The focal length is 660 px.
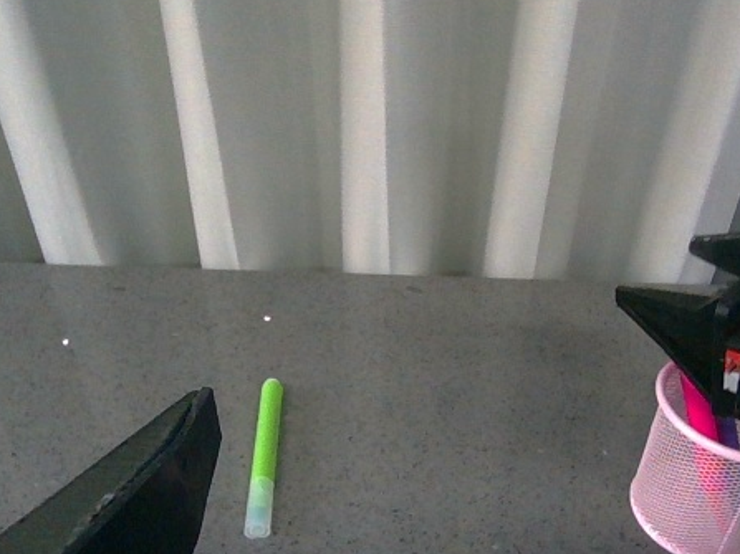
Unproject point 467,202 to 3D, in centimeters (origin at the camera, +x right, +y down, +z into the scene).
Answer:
(9.9, -7.5, 66.0)

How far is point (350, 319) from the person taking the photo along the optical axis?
23.85 inches

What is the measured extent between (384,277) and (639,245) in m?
0.27

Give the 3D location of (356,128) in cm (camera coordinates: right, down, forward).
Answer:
(-1.1, -13.3, 59.3)

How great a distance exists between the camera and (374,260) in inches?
26.10

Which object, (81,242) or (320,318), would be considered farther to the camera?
(81,242)

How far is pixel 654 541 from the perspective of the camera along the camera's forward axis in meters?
0.40

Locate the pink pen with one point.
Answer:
(697,410)

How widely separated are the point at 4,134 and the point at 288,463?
1.419ft

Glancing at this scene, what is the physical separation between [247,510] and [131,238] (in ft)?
1.25

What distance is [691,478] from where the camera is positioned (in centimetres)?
35.5

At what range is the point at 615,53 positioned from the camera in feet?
1.87

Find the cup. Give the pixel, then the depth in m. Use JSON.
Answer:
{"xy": [701, 498], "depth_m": 0.358}

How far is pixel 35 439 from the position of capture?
0.48 m

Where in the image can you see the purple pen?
[730, 432]

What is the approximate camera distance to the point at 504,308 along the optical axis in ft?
2.04

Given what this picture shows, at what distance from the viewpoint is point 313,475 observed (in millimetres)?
445

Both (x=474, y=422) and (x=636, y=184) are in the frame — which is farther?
(x=636, y=184)

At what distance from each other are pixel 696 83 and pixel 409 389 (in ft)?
1.23

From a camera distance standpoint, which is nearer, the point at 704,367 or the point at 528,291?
the point at 704,367
